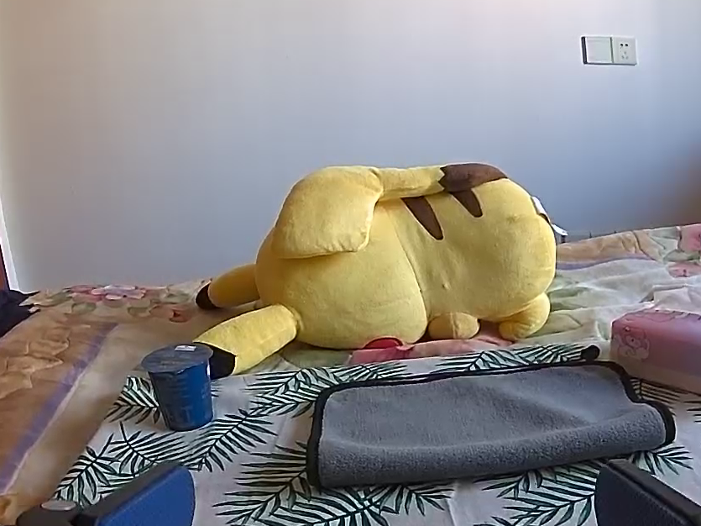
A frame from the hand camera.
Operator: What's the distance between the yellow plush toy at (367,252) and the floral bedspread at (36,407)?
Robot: 0.410 metres
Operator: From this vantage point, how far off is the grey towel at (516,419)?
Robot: 0.503 metres
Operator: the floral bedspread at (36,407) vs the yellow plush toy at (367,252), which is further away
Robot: the yellow plush toy
